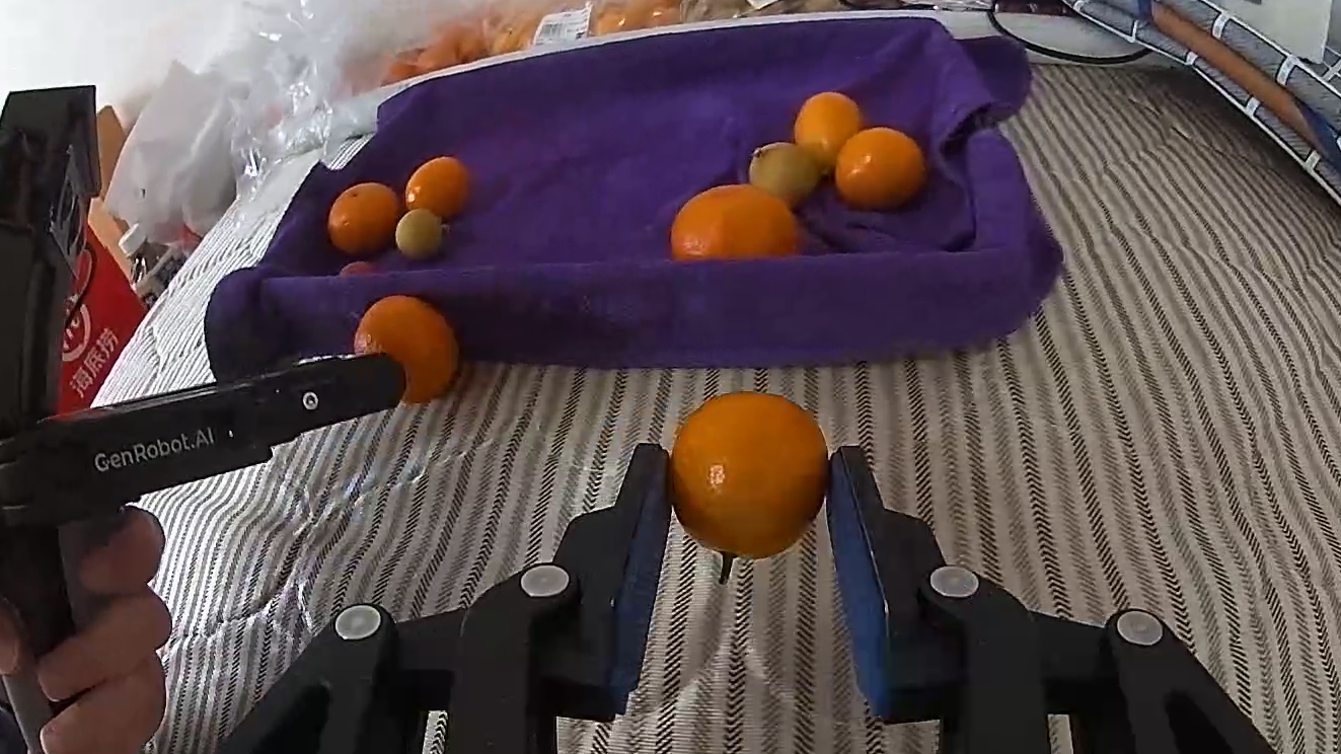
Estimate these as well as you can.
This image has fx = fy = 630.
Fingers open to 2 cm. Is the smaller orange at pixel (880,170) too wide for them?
Yep.
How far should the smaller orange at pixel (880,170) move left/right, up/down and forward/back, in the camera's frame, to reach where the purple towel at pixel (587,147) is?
13.3 cm left, 3.3 cm up, 9.1 cm forward.
